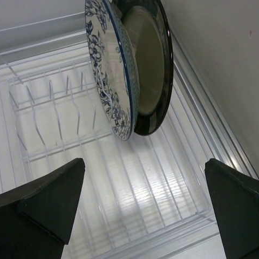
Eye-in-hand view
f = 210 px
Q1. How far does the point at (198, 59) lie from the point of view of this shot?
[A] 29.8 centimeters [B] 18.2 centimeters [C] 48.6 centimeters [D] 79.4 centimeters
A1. C

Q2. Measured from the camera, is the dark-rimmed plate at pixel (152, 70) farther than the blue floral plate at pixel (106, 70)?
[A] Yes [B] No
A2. B

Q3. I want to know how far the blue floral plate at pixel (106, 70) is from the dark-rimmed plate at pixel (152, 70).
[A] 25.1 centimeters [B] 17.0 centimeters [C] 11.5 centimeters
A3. C

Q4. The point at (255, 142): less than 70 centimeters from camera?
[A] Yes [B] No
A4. A

